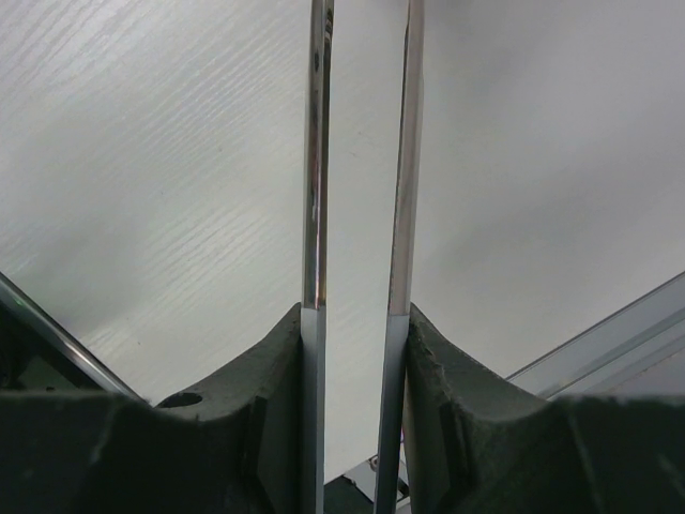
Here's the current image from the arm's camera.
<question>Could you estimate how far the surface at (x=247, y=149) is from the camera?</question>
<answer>Close to 0.232 metres.</answer>
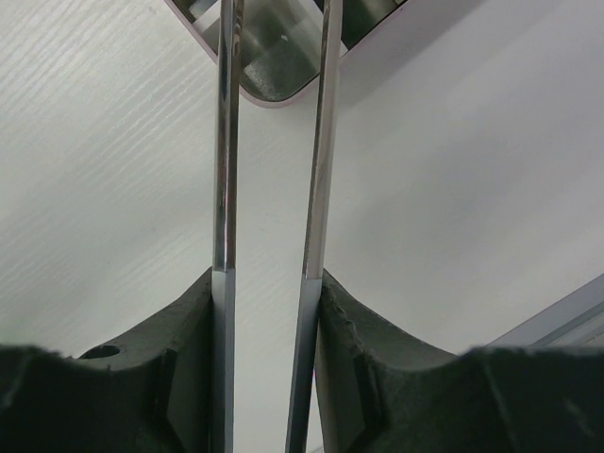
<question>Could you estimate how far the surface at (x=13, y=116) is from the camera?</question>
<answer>Close to 0.216 metres.</answer>
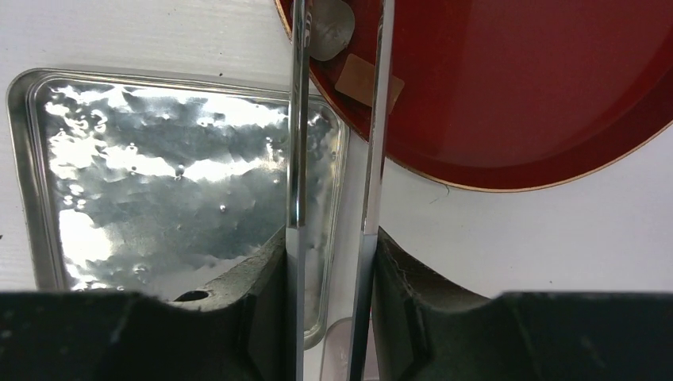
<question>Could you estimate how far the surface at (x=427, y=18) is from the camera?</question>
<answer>Close to 0.201 metres.</answer>
